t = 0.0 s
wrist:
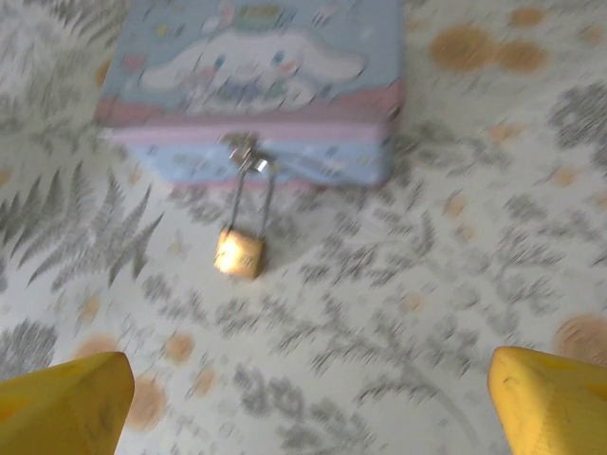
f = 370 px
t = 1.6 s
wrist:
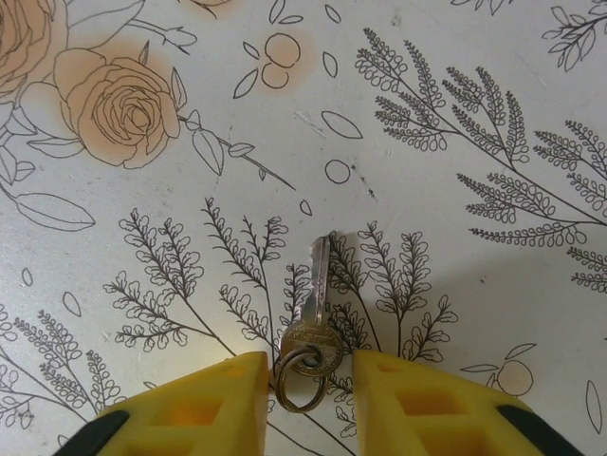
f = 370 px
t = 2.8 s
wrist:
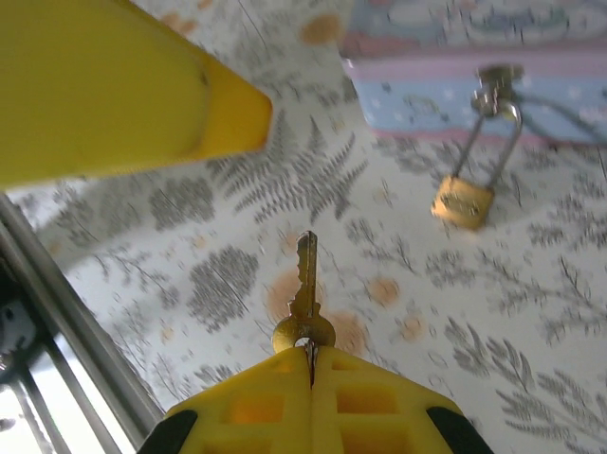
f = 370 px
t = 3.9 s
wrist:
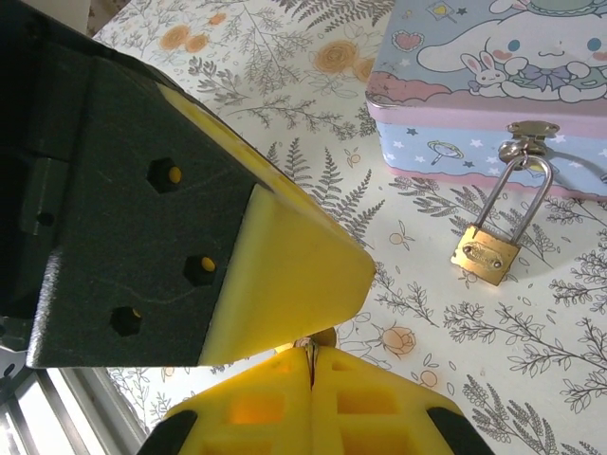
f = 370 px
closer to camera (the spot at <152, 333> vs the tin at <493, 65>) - The spot at <152, 333>.
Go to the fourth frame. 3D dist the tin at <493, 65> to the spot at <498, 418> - 183 mm.
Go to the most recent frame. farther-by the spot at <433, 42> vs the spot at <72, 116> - 145 mm.
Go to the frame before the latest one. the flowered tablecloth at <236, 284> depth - 266 mm.
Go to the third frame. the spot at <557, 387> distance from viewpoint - 180 mm.
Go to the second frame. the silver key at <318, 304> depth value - 91 mm.
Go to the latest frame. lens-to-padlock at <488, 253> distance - 207 mm.
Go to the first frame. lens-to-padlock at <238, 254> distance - 229 mm.
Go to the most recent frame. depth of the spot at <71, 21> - 84 mm.
